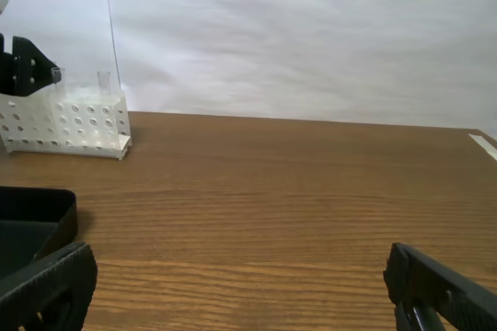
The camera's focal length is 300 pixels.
Would the rack @ (62, 124) be right of centre in a horizontally flipped copy of this image?
yes
Which side of centre, right or left, is the only one the part of the rack @ (62, 124) is present in?
left
